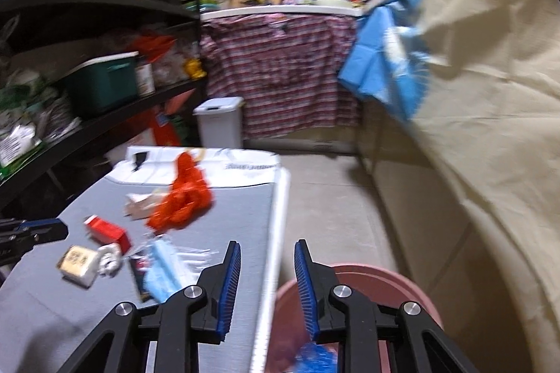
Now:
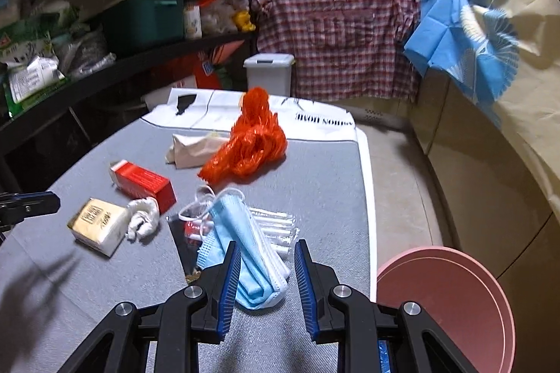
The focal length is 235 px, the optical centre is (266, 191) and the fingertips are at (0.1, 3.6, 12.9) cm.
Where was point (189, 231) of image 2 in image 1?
[140, 266]
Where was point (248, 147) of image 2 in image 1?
[180, 201]
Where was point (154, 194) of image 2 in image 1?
[116, 240]
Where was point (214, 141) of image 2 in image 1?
[157, 197]
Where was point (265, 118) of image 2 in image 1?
[192, 176]
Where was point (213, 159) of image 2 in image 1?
[155, 212]
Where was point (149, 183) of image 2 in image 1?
[112, 232]
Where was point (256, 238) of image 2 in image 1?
[175, 269]
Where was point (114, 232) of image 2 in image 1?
[90, 269]
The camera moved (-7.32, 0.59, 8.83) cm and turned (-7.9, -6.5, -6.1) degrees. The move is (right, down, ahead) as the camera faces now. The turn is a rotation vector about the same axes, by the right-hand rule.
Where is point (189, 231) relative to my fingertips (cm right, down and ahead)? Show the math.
Match in image 1: (140, 266)
Lens distortion: too large to triangulate
Estimated depth ≈ 21.5 cm
Right of the camera ≈ -7.5 cm
Down from the camera ≈ 3.8 cm
Offset = (right, down, depth) - fingertips = (-7.5, 3.8, 21.5) - (0.1, 3.6, 12.9) = (-7.6, 0.2, 8.6) cm
Between the fingers? no
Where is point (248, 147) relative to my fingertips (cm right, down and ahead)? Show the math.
Match in image 1: (180, 201)
Lens distortion: too large to triangulate
Estimated depth ≈ 27.5 cm
Right of the camera = (x - centre x) · depth / focal length = (248 - 266) · 27.5 / 235 = -2.1 cm
Down from the camera = (y - centre y) · depth / focal length = (147 - 191) · 27.5 / 235 = -5.1 cm
Offset = (right, down, depth) - fingertips = (-2.1, -5.1, 27.5) - (0.1, 3.6, 12.9) = (-2.2, -8.7, 14.6) cm
Between the fingers? no
